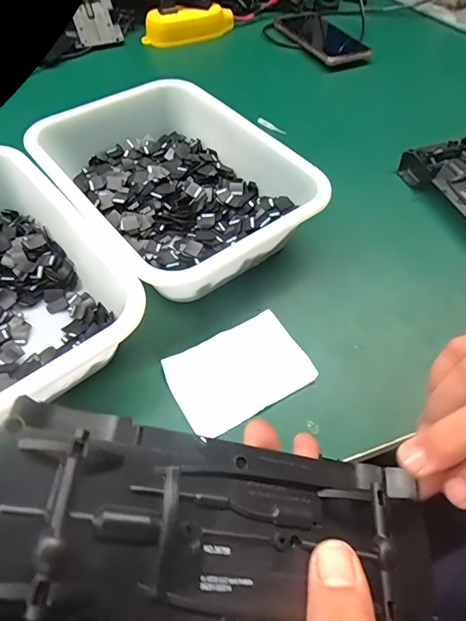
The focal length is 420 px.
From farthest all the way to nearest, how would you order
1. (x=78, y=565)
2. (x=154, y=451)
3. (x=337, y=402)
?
(x=337, y=402)
(x=154, y=451)
(x=78, y=565)

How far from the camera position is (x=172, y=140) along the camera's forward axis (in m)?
0.456

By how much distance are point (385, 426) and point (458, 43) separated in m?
0.677

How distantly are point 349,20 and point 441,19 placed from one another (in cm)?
17.0

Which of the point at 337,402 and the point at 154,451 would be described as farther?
the point at 337,402

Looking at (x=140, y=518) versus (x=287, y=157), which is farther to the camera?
(x=287, y=157)

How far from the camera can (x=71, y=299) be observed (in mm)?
351

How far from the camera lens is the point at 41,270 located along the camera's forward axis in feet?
1.146

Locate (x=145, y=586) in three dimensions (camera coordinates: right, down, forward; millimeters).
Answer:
(-29, 90, 139)

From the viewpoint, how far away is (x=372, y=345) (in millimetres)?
335

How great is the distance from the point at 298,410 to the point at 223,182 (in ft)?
0.781

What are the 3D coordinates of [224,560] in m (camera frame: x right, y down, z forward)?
(-0.003, 0.091, 0.154)

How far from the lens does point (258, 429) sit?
18.6 centimetres

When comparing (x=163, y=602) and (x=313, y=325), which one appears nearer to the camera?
(x=163, y=602)

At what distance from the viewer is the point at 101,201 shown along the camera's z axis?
1.319 ft

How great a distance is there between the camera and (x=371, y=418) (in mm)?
307

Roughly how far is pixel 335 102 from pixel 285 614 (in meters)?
0.610

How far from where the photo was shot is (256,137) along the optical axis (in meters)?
0.396

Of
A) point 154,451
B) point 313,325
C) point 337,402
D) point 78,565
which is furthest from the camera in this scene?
point 313,325

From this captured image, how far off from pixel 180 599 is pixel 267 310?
0.235 m

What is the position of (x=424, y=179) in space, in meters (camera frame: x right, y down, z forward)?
(0.199, -0.136, 0.440)

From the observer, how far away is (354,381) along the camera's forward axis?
0.321 m

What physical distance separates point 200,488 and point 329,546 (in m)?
0.055
